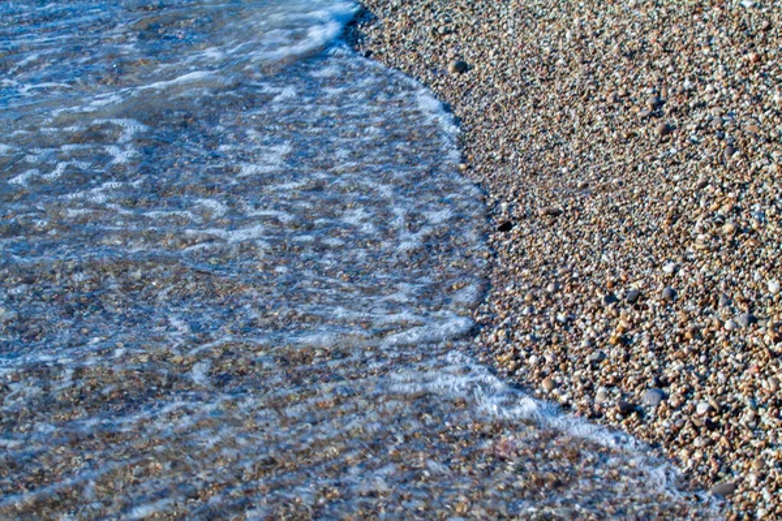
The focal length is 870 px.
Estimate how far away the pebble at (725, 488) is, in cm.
341.8
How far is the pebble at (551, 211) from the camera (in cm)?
507.8
